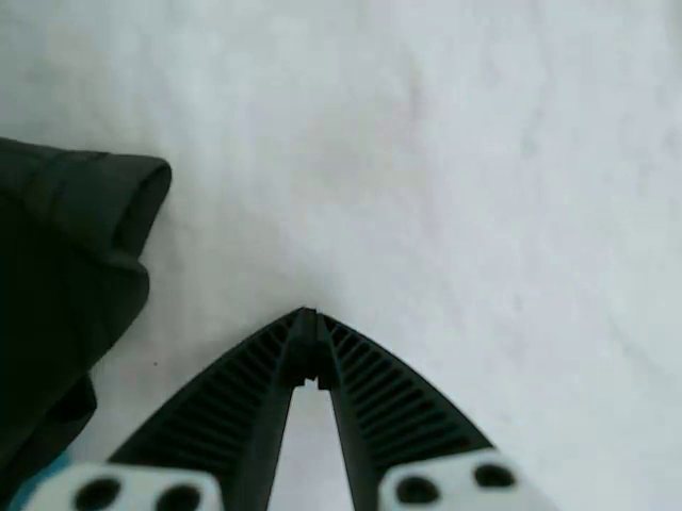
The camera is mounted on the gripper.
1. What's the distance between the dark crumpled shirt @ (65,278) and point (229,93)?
Estimated: 5.2 cm.
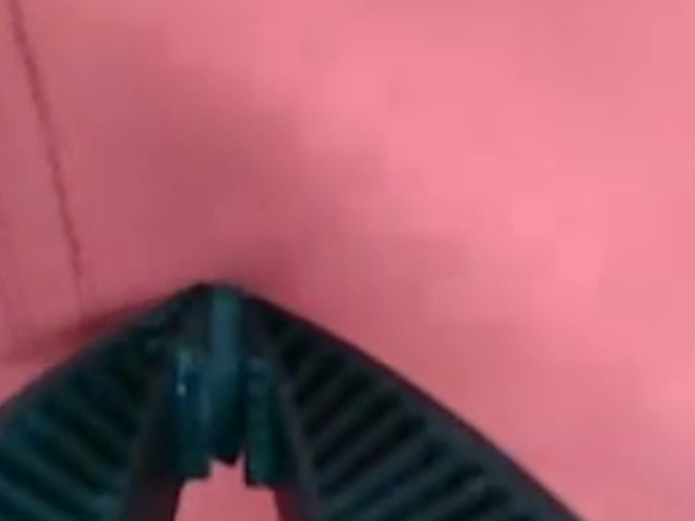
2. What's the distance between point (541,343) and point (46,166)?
Estimated: 5.8 cm.
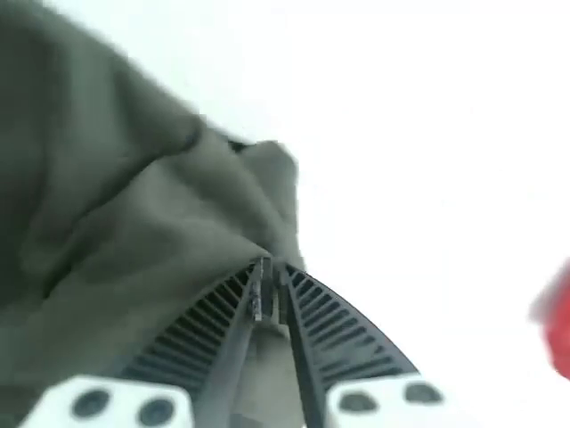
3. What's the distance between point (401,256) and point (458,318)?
Estimated: 4.1 cm.
